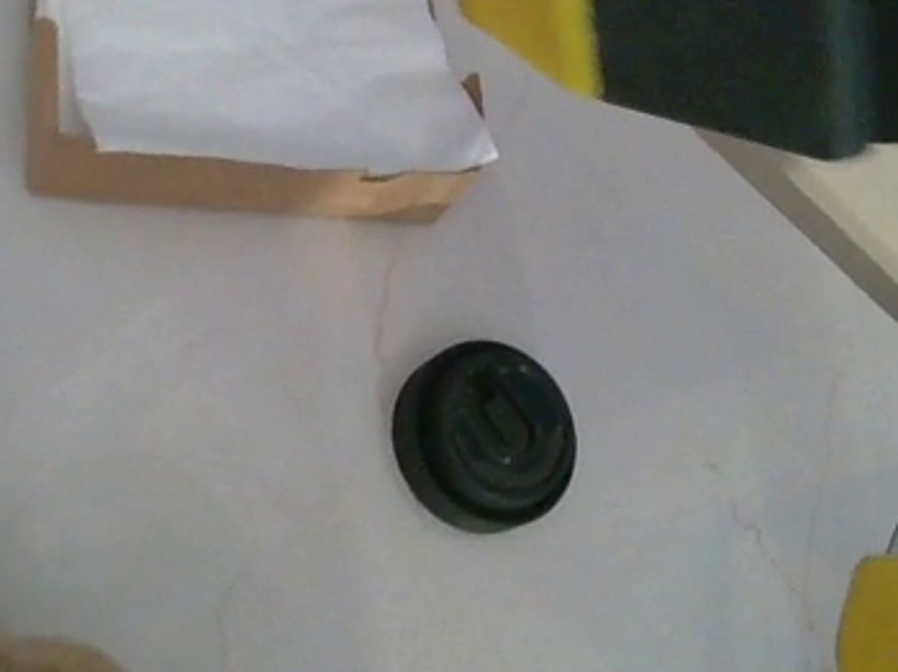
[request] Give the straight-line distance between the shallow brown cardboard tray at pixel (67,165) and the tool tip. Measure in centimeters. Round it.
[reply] 37 cm.
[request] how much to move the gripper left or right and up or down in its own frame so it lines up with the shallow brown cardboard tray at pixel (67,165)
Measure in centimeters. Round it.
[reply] Left: 13 cm, then down: 9 cm.
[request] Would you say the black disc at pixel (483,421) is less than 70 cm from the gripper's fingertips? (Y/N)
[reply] Y.
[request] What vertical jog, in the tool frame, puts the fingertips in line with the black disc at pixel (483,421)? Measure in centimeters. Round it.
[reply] Down: 21 cm.
